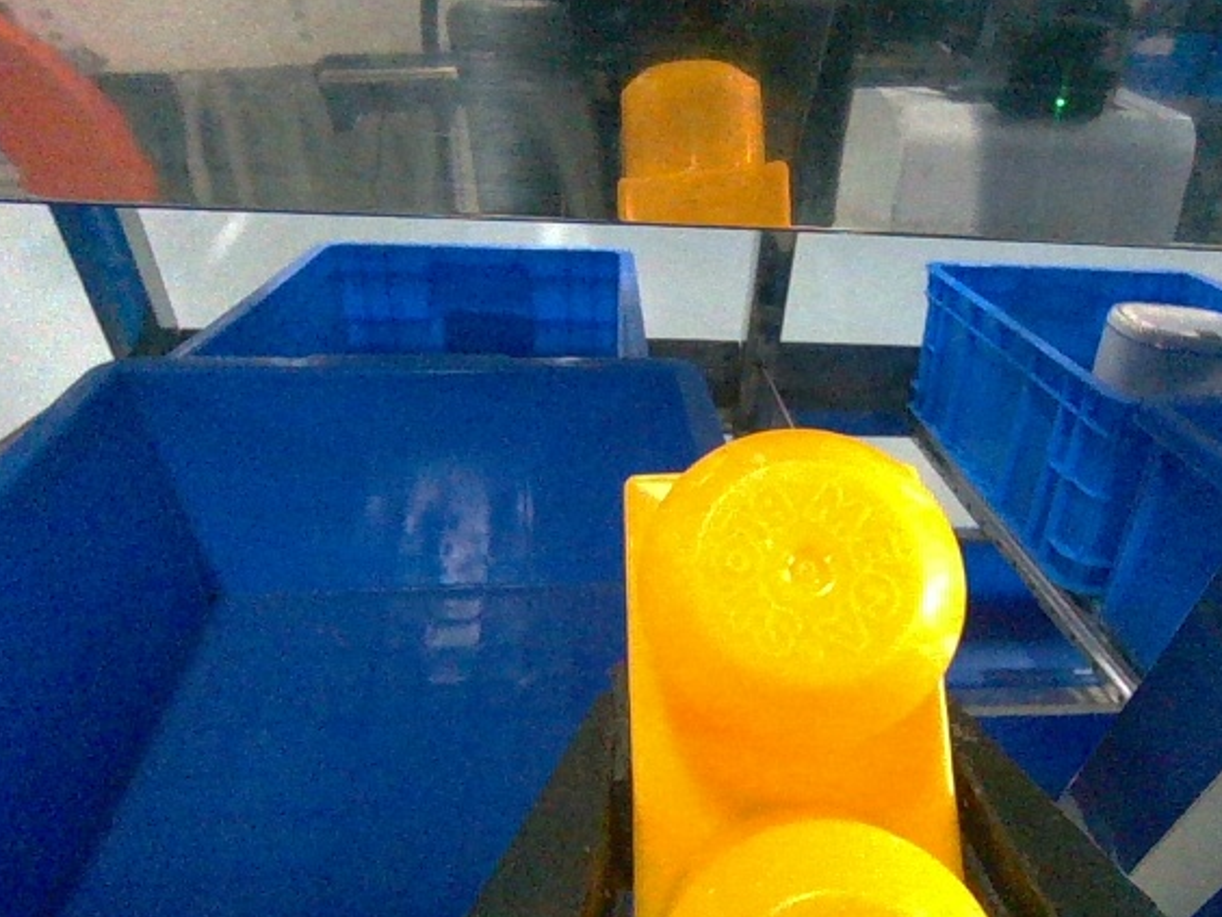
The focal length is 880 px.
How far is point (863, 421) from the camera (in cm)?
106.3
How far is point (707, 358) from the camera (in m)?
1.010
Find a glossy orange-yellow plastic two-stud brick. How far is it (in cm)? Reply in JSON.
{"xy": [804, 900], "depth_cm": 6.4}
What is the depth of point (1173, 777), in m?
0.251
